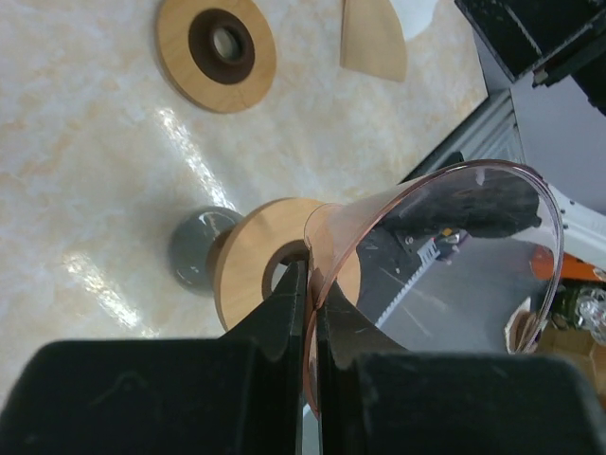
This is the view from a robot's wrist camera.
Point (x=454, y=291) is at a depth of 178 mm.
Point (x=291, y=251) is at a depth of 260 mm.
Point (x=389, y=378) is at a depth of 32 mm.
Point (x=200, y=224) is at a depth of 365 mm.
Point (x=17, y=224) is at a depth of 277 mm.
